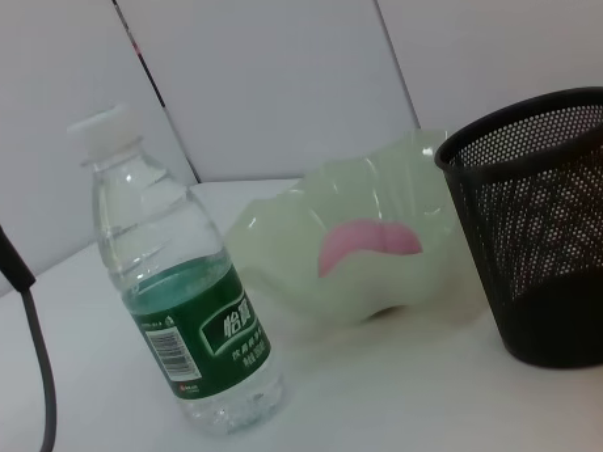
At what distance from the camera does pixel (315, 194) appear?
Roughly 23.6 inches.
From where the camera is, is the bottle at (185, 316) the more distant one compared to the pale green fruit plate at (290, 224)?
No.
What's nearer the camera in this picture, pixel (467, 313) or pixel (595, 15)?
Pixel (467, 313).
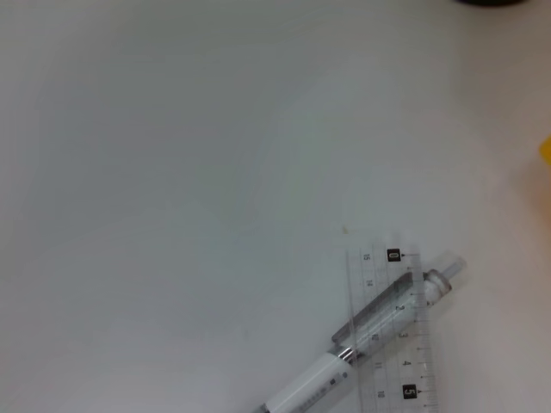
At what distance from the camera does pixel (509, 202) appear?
Roughly 8.6 inches.
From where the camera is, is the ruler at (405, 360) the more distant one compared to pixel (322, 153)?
No.
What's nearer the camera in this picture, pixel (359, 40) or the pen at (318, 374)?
The pen at (318, 374).
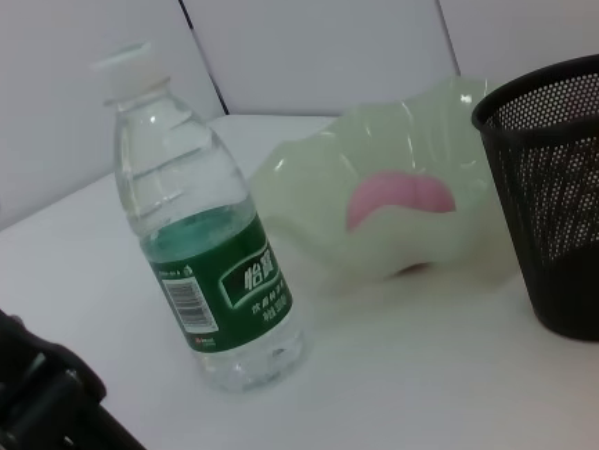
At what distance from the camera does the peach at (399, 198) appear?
Roughly 18.4 inches.
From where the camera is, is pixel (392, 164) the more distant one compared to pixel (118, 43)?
No.
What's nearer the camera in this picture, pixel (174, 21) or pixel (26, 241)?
Pixel (26, 241).
